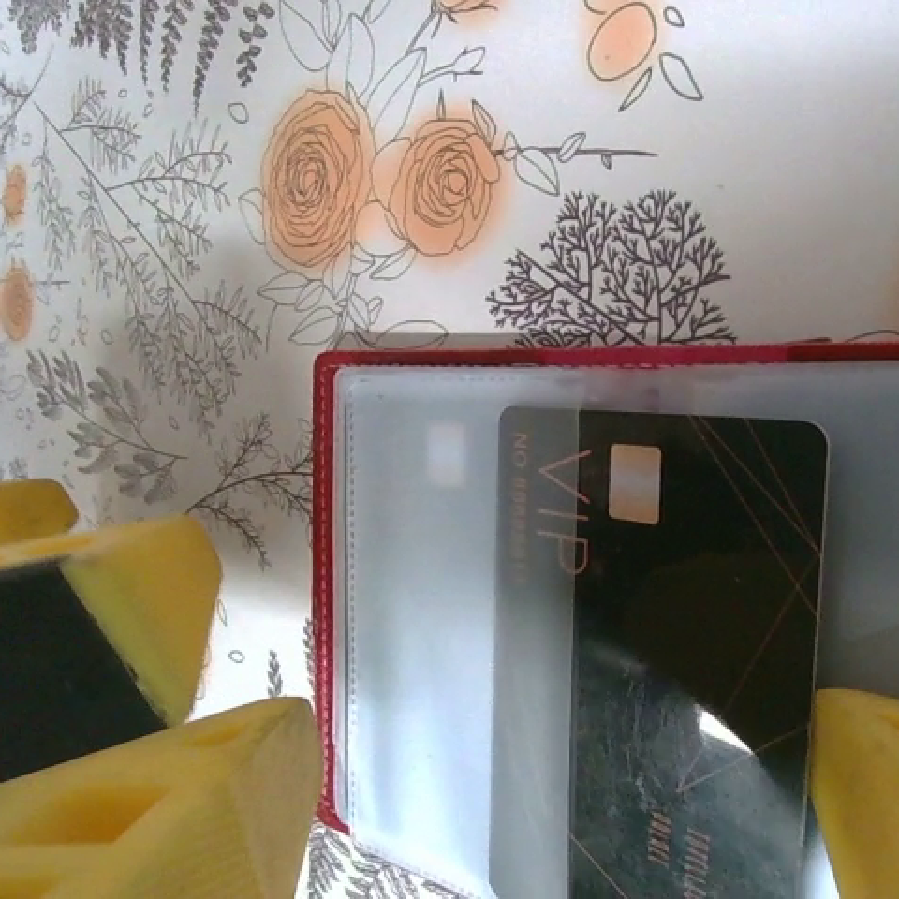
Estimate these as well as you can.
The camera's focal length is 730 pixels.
TCP to the card holder located at (736, 353) along tool axis	3cm
tool-frame planar end effector move to the black credit card located at (699, 618)	2cm right and 1cm up
pre-approach TCP alignment for the card holder located at (736, 353)	3cm right and 4cm up
the black credit card located at (699, 618) approach depth from the jaw tips	1cm
